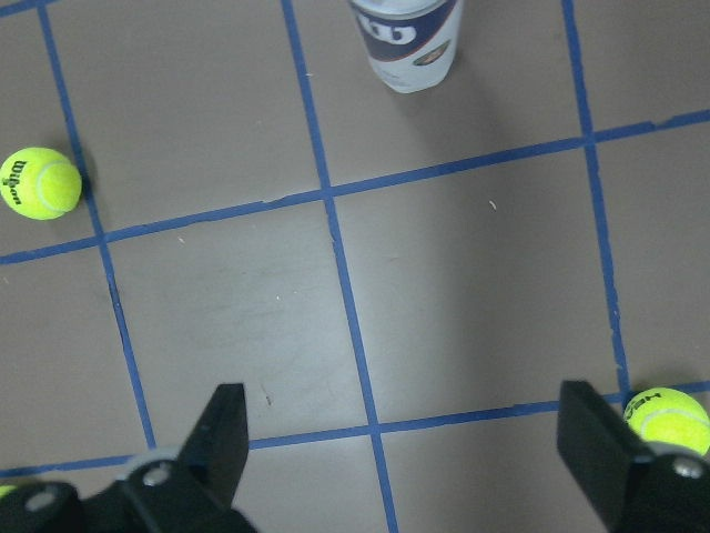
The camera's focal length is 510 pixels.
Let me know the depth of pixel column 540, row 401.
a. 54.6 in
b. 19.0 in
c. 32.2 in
b
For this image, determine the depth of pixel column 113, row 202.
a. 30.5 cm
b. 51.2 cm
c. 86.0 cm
b
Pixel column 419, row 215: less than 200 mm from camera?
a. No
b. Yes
a
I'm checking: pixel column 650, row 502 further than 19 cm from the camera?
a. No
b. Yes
a
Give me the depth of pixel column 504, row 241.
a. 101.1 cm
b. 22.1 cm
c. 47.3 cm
c
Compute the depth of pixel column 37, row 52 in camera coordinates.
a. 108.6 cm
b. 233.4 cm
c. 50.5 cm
c
